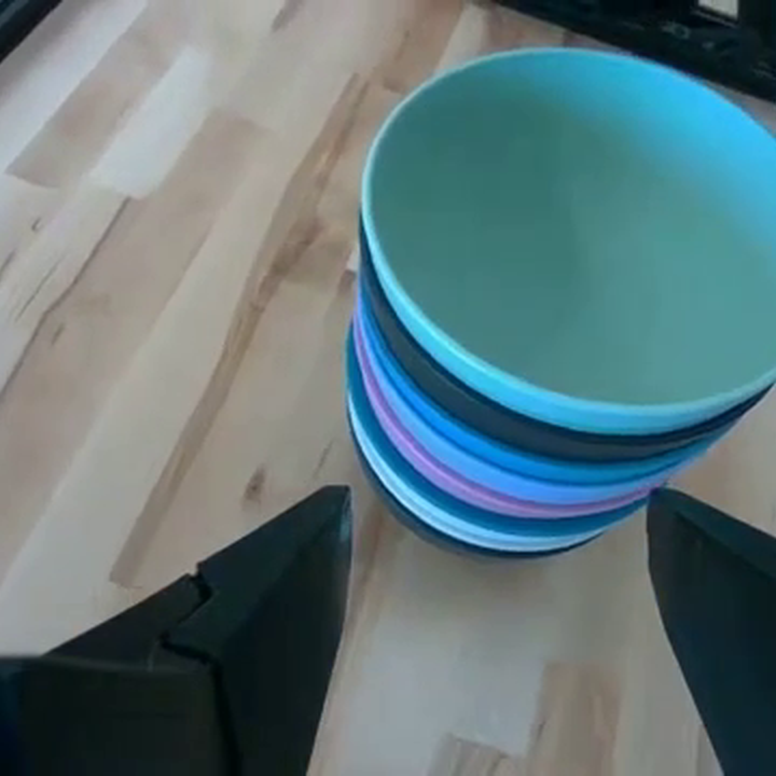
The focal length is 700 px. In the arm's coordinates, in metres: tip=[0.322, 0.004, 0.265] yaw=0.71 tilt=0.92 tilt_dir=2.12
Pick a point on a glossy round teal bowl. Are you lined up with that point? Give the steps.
Glossy round teal bowl: pixel (611, 283)
Going straight down, the gripper lands at: (344, 730)
Gap right in the picture ~ 0.072 m
Gap up in the picture ~ 0.130 m
Picture right, in the arm's axes = (cos(yaw), sin(yaw)) = (cos(0.71), sin(0.71)) = (0.758, 0.652)
Picture up, in the arm's axes = (-sin(yaw), cos(yaw)) = (-0.652, 0.758)
Move = gap right * picture right + gap up * picture up = 0.072 * (0.758, 0.652) + 0.130 * (-0.652, 0.758) = (-0.030, 0.145) m
Target = tip + move = (0.322, 0.004) + (-0.030, 0.145) = (0.292, 0.149) m
Length of the move = sqrt((-0.030)**2 + 0.145**2) = 0.148 m
Lined up (within 0.02 m)? 0.148 >= 0.02, so no
